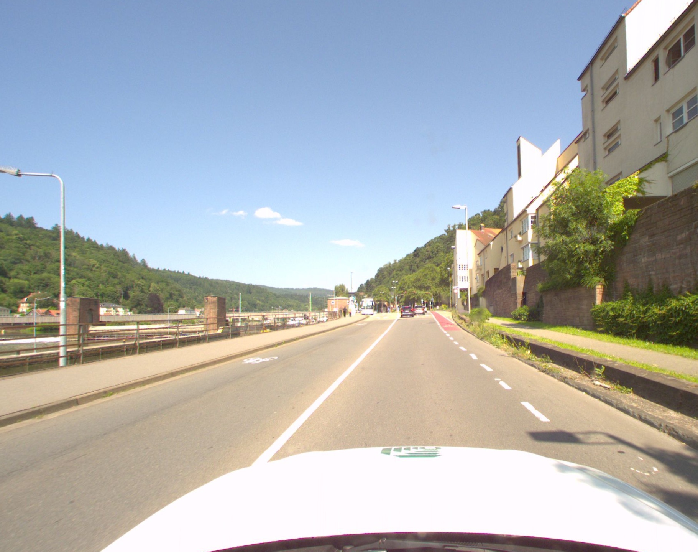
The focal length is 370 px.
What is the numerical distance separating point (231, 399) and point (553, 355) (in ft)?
24.3

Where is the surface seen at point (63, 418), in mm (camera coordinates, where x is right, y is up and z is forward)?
(-4401, -2239, 6449)

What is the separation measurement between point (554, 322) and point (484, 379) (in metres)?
14.0

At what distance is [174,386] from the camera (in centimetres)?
856

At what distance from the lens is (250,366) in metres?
11.1

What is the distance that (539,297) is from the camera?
75.7 ft

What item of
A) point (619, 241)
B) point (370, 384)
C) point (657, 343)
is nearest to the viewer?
point (370, 384)

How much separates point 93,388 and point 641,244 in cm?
1661

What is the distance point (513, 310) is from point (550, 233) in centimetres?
1308

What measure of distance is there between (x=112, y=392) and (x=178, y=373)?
85.4 inches

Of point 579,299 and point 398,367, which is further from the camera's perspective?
point 579,299

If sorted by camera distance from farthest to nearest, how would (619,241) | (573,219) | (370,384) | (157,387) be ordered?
1. (573,219)
2. (619,241)
3. (157,387)
4. (370,384)

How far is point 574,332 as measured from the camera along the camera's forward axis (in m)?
13.3

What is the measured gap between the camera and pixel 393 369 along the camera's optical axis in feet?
29.9

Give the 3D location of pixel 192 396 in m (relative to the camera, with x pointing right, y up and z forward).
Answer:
(-2.83, -2.23, 7.28)

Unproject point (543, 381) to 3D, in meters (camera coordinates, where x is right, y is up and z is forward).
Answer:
(3.97, -2.12, 6.91)

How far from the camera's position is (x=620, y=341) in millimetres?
10206

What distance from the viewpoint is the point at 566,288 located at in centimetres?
1681

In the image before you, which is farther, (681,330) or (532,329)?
(532,329)

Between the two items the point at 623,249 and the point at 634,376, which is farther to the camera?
the point at 623,249

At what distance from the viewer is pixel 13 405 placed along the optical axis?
22.7 feet

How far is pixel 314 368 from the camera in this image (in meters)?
9.69

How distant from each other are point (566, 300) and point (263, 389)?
51.6ft
